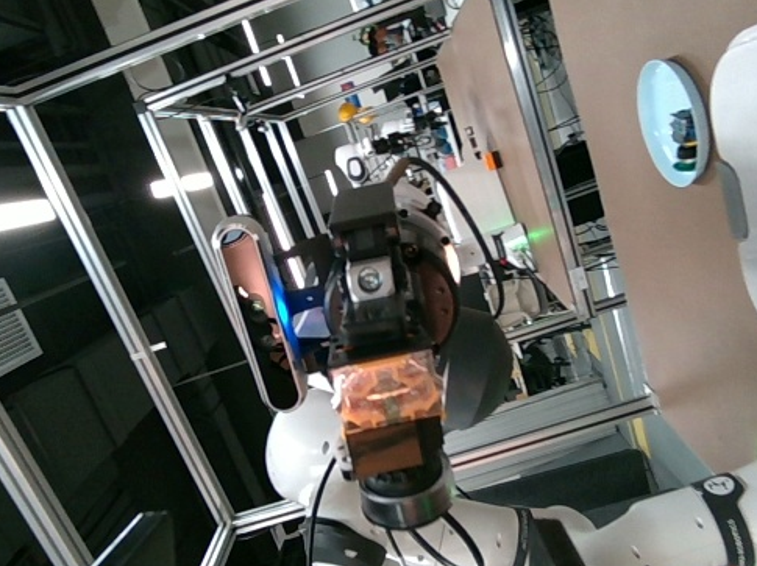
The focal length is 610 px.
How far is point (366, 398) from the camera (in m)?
0.217
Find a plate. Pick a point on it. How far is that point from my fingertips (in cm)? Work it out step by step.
Where the fingertips would meet: at (355, 531), depth: about 16.4 cm
Plate: at (675, 122), depth: about 83.2 cm
Ahead = object depth - fingertip depth = 83.2 - 16.4 = 66.8 cm
Right of the fingertips: about 39.8 cm
Down from the fingertips: about -32.2 cm
Straight-line distance = sqrt(ahead^2 + right^2 + down^2) = sqrt(66.8^2 + 39.8^2 + (-32.2)^2) = 84.2 cm
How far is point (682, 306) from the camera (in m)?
1.081
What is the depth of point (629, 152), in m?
1.093
